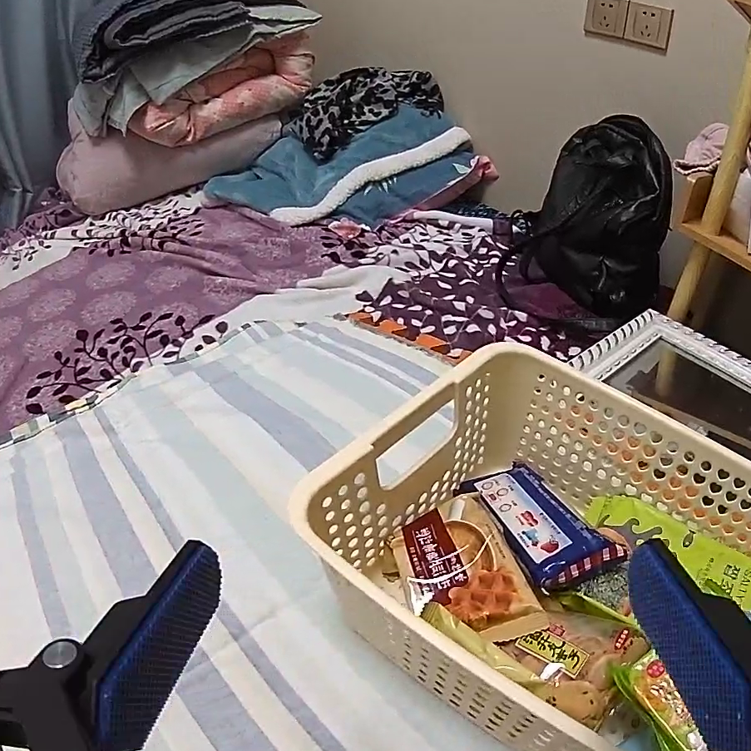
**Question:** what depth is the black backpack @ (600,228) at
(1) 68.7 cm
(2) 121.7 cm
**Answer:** 1

